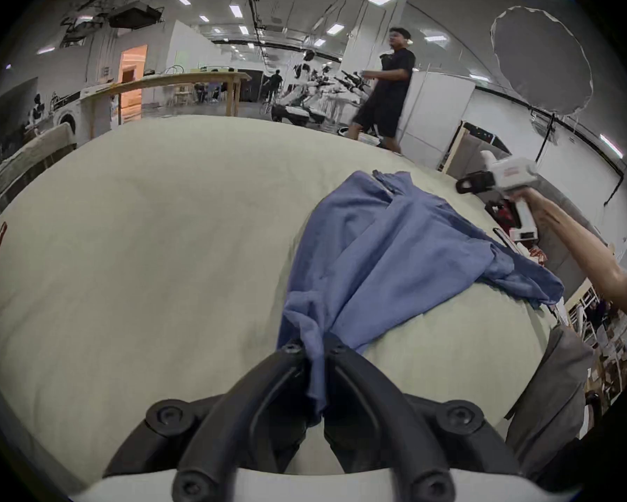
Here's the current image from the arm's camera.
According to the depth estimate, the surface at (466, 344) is 15.7 cm from the camera.
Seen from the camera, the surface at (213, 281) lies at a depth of 15.0 cm.
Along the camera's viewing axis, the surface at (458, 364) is 14.1 cm out.
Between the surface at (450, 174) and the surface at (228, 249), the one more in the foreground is the surface at (228, 249).
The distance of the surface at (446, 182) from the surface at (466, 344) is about 96.6 cm.
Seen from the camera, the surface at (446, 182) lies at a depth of 83.6 cm.
